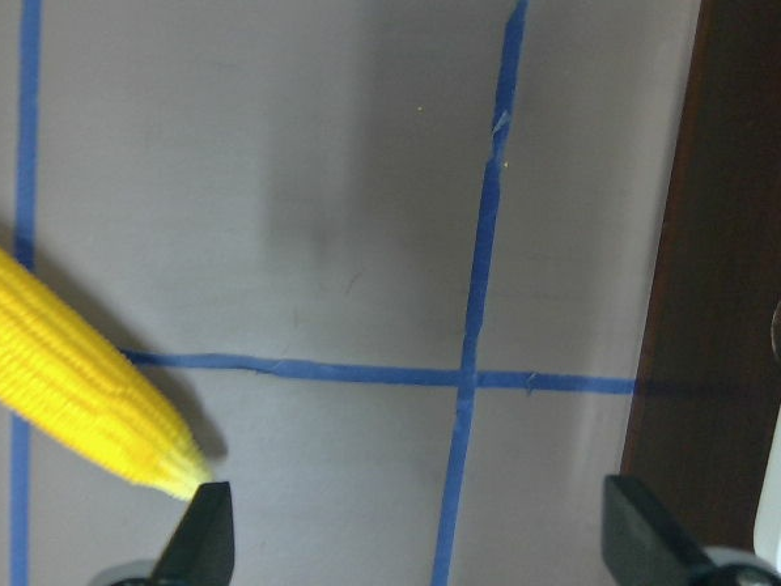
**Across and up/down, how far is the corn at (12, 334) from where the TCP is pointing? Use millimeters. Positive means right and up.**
-176, +16

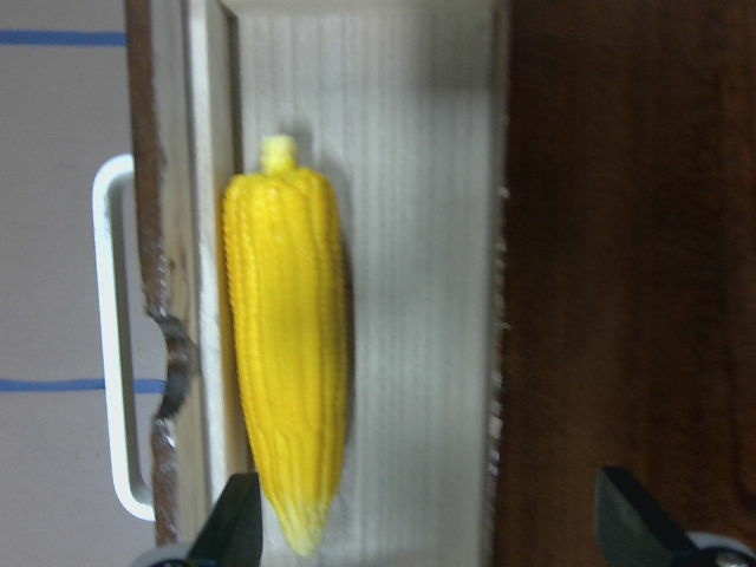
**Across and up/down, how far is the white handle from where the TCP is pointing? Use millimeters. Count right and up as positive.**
-127, +95

